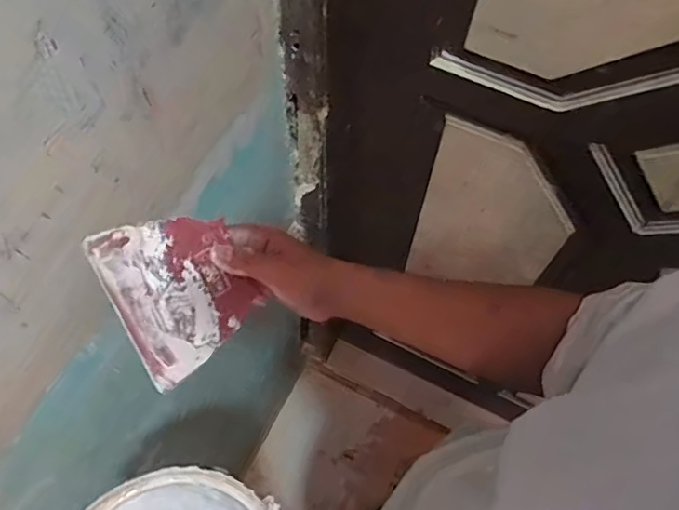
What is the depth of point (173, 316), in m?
0.423
